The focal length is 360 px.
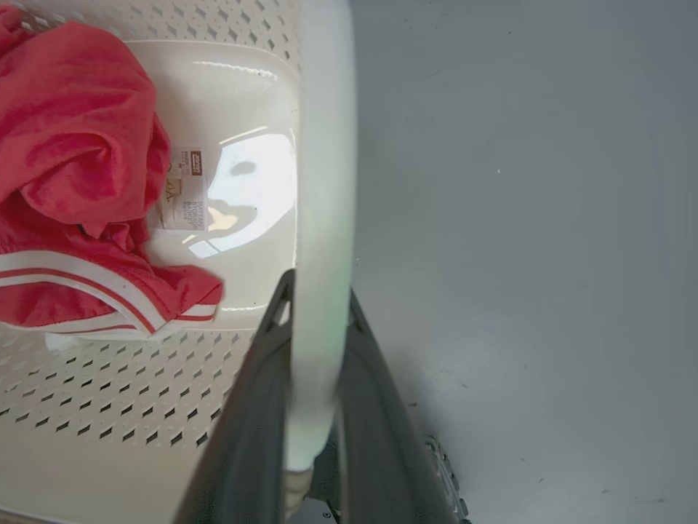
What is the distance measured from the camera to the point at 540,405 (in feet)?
1.615

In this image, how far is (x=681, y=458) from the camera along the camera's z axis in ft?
1.621

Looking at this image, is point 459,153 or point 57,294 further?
point 459,153

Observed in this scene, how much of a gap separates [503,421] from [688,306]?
10.14 inches

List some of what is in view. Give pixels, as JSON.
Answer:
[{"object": "white side handle", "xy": [321, 182]}]

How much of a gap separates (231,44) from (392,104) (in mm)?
268

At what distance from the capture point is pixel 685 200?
434 mm

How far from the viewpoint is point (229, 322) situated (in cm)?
25.0

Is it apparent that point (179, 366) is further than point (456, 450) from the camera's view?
No

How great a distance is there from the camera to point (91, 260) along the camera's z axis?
0.619ft

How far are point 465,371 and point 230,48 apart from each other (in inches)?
17.81

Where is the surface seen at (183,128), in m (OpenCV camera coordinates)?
(-0.109, -0.089, 0.225)

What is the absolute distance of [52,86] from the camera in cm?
15.9

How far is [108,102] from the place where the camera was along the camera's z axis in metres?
0.172

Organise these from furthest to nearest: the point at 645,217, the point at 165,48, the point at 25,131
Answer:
the point at 645,217, the point at 165,48, the point at 25,131

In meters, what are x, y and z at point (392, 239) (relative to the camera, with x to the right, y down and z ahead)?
(0.053, -0.030, 0.467)

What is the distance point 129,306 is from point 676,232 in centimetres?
56.4

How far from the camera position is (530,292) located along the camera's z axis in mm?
467
